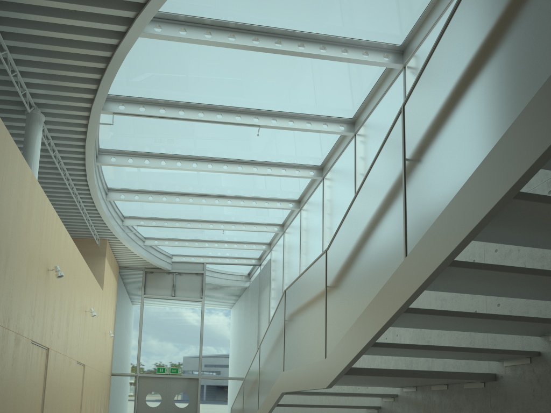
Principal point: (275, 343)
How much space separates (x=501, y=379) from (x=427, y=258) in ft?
7.09

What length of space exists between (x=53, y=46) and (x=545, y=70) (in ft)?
18.2

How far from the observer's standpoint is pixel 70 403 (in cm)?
877

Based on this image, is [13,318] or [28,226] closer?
[13,318]

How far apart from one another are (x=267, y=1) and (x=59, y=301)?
207 inches

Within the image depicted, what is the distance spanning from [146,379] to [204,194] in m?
6.78

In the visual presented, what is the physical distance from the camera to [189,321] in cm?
1535

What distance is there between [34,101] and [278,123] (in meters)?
3.62

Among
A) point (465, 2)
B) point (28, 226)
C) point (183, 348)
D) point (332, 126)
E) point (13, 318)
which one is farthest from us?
point (183, 348)

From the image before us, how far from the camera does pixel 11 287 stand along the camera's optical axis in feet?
17.2

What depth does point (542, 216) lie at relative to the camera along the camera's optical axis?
7.06ft

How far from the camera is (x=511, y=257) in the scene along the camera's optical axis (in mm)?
4005

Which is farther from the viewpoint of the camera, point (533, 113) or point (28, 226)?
point (28, 226)

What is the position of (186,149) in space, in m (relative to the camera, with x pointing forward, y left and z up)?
(8.59, 1.66, 3.65)

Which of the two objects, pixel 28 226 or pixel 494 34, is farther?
pixel 28 226

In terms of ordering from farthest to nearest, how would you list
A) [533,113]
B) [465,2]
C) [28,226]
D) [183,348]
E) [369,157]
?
[183,348]
[369,157]
[28,226]
[465,2]
[533,113]

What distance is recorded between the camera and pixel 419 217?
255 cm

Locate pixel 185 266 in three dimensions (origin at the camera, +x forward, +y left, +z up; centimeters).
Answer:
(1557, 305, 262)

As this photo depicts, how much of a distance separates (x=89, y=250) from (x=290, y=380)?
911 cm

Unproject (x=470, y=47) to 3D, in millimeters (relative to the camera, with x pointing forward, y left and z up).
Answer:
(2179, -930, 1413)

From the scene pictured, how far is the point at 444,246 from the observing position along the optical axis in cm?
227

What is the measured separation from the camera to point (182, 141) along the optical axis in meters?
8.32

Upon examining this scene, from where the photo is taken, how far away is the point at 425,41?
225 inches
